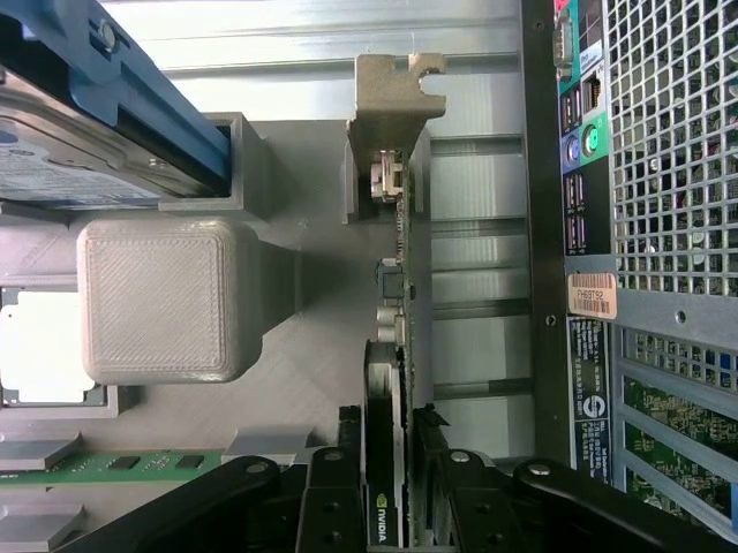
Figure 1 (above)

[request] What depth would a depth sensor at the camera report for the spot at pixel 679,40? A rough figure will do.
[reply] Approximately 13 cm
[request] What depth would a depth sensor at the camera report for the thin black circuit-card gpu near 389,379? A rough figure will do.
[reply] Approximately 14 cm
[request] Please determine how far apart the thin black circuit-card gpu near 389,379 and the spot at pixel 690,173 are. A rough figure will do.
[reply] Approximately 11 cm
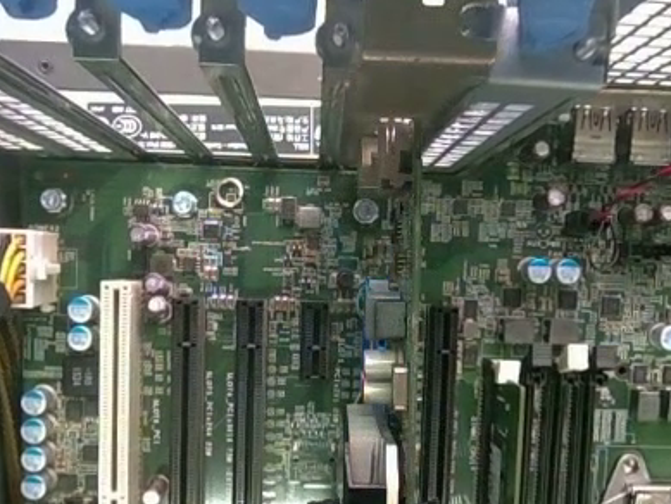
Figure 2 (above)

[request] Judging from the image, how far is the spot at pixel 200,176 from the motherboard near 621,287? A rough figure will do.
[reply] Approximately 14 cm
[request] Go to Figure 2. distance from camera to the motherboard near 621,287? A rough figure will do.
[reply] Approximately 22 cm
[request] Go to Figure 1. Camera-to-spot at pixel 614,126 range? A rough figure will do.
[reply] Approximately 16 cm
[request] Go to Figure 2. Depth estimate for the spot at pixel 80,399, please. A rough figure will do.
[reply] Approximately 22 cm
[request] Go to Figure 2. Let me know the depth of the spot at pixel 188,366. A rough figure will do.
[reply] Approximately 22 cm
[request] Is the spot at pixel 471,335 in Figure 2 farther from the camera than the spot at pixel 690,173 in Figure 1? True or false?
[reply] True
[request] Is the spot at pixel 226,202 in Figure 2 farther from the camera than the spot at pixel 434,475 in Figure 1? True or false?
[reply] True
